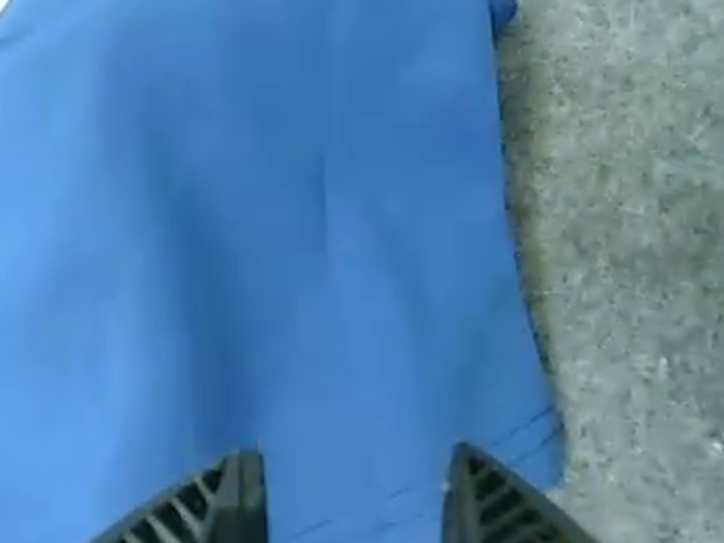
The spot at <379, 440> sits 235 mm from the camera.
Between the spot at <63, 327> and the spot at <564, 527>, the one that lies farther from the camera is the spot at <63, 327>.
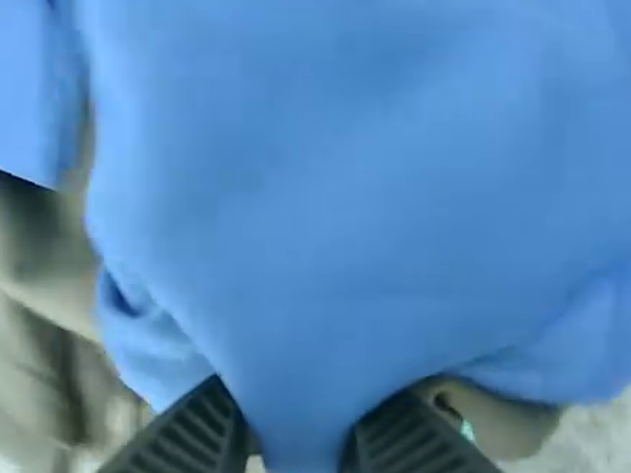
The spot at <576, 413> sits 232 mm from the camera.
Between the spot at <6, 416> and the spot at <391, 467>, the one that lies farther from the camera is the spot at <6, 416>.
